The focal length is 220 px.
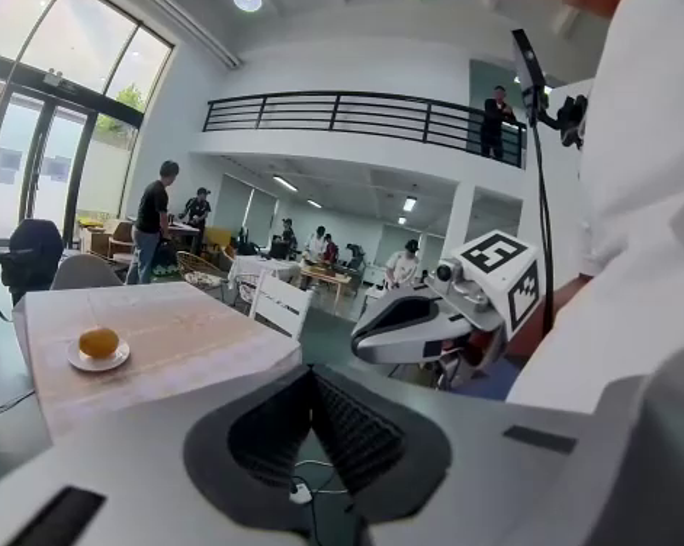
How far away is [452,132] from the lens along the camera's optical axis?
285.2cm

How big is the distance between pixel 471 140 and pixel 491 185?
0.783 m

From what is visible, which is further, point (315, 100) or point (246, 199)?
point (246, 199)

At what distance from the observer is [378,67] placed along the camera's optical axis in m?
2.915

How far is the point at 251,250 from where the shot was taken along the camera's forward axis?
235.08 inches

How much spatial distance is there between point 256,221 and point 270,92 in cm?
353.5

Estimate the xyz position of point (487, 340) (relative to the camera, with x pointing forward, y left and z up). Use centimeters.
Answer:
(17.9, -13.0, -6.0)

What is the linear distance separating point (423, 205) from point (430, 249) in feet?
5.163

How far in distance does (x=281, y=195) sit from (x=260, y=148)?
2815 mm

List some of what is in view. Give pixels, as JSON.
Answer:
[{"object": "food", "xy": [100, 344]}]

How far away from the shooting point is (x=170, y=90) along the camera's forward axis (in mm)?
2675

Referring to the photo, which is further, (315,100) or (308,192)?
(308,192)

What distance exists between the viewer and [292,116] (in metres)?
3.352

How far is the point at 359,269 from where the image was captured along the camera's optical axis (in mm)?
5719

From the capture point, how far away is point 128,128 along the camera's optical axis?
2.415 m

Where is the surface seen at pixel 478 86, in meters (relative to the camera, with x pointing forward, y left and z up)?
(2.914, -2.574, 3.260)

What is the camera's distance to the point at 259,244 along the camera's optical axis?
608.1 centimetres

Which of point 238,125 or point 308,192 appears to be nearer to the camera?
point 238,125
